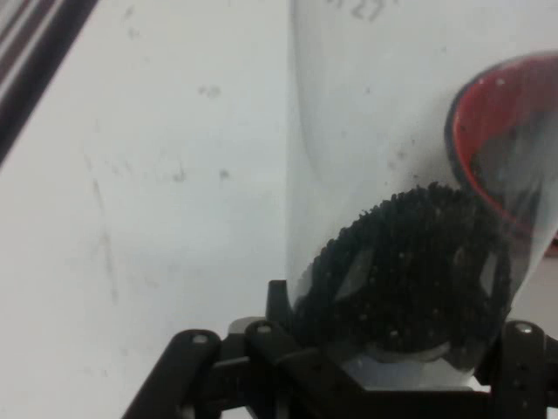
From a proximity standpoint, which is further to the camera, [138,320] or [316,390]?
[138,320]

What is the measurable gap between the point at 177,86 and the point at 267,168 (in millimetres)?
127

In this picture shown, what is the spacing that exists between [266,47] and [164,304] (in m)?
0.257

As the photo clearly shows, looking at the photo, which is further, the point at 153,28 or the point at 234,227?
the point at 153,28

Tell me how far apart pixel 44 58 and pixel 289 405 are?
0.607 meters

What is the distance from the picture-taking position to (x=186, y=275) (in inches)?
13.96

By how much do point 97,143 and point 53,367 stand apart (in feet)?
0.607

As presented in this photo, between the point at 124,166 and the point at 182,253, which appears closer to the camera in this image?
the point at 182,253

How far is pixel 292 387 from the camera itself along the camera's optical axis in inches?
4.23

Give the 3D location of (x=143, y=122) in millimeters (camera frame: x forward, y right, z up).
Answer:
(443, -114, 72)

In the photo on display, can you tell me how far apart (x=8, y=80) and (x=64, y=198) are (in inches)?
9.60

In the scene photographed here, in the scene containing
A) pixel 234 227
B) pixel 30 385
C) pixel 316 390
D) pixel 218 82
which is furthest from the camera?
pixel 218 82

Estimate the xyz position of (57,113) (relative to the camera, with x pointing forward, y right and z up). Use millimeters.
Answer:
(460, -191, 82)

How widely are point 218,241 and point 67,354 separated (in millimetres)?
118

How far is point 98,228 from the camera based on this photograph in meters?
0.385

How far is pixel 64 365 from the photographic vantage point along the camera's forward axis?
32.8 cm

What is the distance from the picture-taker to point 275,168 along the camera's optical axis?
15.73 inches

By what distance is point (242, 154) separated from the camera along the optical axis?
410mm

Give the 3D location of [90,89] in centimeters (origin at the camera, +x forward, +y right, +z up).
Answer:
(47.4, -16.9, 10.7)

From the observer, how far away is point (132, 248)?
37.2cm

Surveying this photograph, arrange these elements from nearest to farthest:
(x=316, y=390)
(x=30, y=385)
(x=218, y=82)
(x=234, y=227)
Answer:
(x=316, y=390) → (x=30, y=385) → (x=234, y=227) → (x=218, y=82)

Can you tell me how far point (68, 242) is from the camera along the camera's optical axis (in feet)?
1.250

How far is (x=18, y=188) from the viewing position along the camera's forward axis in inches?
16.36
